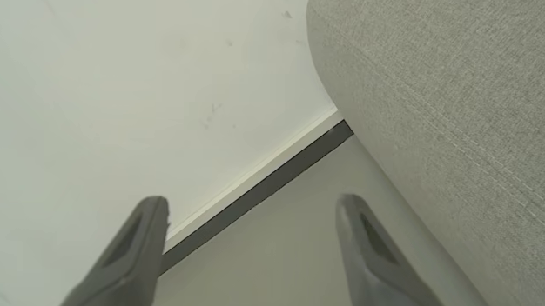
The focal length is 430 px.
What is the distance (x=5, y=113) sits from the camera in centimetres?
61.8

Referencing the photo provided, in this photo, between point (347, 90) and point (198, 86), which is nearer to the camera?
point (347, 90)

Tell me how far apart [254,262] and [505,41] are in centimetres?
57.9

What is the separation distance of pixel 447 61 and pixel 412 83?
2.9 cm

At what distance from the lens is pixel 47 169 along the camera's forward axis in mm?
678

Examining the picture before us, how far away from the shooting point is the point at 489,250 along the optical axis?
0.228 m

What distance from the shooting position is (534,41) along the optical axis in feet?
0.706

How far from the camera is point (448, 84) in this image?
0.252 m

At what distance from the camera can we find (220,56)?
0.638m

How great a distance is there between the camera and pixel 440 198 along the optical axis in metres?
0.268

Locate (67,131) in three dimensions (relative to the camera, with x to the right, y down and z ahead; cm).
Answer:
(-31.6, -3.3, 65.1)

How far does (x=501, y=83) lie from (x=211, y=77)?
1.592 ft

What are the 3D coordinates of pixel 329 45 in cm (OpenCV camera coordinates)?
(5.3, -10.0, 40.8)

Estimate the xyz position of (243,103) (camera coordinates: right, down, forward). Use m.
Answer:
(-0.047, -0.078, 0.686)

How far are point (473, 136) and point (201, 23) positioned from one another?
1.524ft

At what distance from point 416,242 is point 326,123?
0.257 meters

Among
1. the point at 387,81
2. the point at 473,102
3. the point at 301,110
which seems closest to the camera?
the point at 473,102

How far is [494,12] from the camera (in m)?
0.243

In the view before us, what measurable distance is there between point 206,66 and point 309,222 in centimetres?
29.9

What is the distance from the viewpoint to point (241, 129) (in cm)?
71.1

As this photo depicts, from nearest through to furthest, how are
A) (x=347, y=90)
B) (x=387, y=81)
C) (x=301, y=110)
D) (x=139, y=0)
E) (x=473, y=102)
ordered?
(x=473, y=102) → (x=387, y=81) → (x=347, y=90) → (x=139, y=0) → (x=301, y=110)

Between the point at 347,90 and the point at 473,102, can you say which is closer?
the point at 473,102

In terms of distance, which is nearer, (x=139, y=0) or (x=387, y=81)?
(x=387, y=81)
